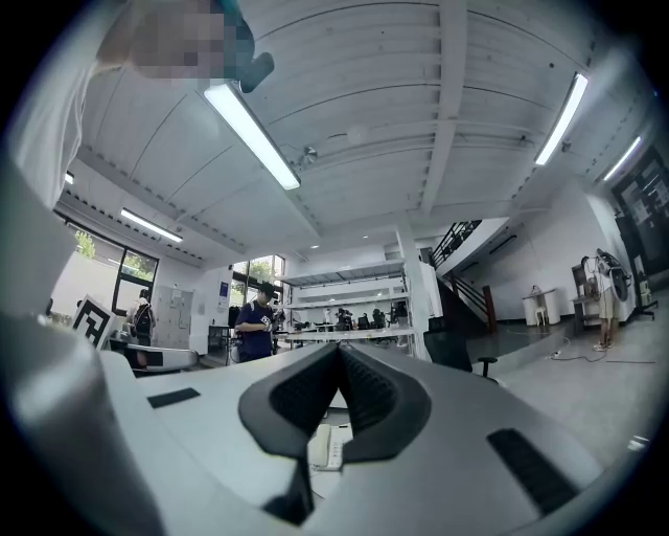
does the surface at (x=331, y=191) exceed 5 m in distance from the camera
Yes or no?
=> No.
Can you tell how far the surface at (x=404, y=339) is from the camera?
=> About 4.59 m.
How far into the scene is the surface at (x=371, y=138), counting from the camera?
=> About 1.39 m.
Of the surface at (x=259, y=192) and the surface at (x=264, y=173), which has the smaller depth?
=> The surface at (x=264, y=173).
